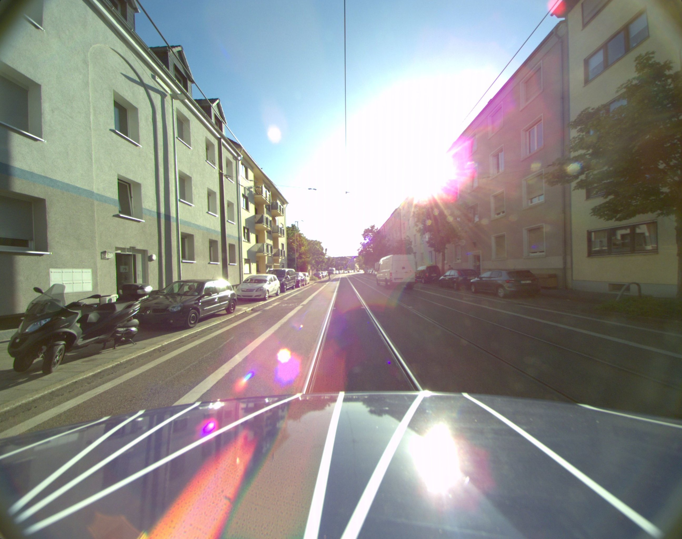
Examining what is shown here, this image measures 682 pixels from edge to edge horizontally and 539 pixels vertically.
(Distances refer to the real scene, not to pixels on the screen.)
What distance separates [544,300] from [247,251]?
20.2m

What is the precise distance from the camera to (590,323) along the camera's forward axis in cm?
690

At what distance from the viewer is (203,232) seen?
13.9 m

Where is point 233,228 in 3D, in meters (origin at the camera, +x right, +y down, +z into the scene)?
(-8.07, -3.23, 17.71)

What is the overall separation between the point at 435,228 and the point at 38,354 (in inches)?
868

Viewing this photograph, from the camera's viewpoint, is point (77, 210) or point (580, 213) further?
point (580, 213)

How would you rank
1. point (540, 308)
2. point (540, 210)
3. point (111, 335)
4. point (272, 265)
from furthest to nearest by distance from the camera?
point (272, 265) > point (540, 210) > point (540, 308) > point (111, 335)

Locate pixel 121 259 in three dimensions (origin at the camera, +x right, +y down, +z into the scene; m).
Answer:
(-9.56, -0.53, 10.37)

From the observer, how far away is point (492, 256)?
18825 millimetres

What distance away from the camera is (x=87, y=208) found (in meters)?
7.61

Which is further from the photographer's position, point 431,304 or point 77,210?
point 431,304

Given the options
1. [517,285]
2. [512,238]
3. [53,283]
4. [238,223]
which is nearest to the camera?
[53,283]

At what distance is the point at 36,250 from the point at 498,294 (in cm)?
1742

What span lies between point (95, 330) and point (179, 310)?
2.09 metres

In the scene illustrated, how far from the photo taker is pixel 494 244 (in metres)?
18.6

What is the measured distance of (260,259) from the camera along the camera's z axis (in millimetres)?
25596

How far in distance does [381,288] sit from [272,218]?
17.8m

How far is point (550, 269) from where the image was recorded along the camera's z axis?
13.5 metres

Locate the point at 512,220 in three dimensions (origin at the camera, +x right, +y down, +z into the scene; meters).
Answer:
(11.71, -3.54, 16.48)

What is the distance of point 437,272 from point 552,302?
43.7 feet

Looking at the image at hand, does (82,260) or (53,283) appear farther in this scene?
(82,260)

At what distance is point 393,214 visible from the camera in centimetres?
5358

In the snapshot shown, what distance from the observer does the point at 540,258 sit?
1428 cm
